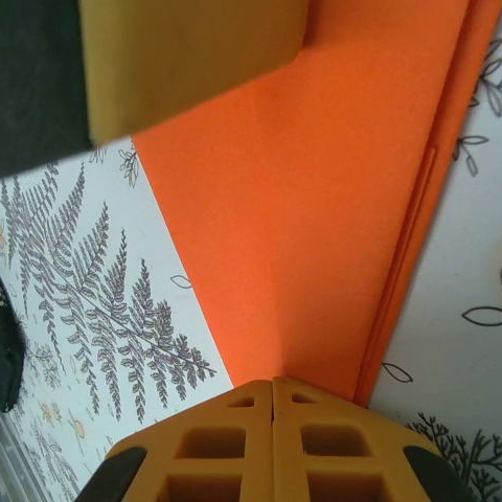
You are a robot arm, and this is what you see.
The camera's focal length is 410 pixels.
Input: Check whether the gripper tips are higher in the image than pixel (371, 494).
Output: Yes.
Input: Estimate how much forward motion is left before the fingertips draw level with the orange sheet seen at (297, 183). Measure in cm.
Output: 0.7 cm.
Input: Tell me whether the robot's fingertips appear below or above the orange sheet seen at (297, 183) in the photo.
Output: In the photo, the robot's fingertips are below the orange sheet seen at (297, 183).
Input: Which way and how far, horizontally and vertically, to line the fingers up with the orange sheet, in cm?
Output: Approximately 0.4 cm to the right and 4.9 cm up.
